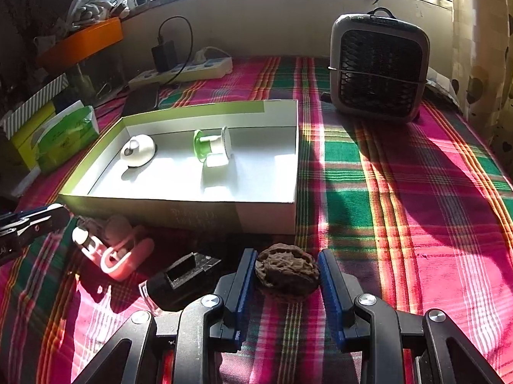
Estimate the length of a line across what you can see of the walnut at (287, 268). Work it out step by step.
True size ≈ 2.5 cm
Edge pixels: (287, 244), (287, 298)
Size in the image = 298 - 244 = 54 px
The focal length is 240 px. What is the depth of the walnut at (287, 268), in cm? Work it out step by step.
Distance from the camera = focal length × true size / size in the image = 240 × 2.5 / 54 = 11.1 cm
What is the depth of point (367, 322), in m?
0.071
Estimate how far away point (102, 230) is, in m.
0.156
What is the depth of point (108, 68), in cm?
44.3
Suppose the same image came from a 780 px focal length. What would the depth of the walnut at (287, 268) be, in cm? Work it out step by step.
Distance from the camera = focal length × true size / size in the image = 780 × 2.5 / 54 = 36.1 cm
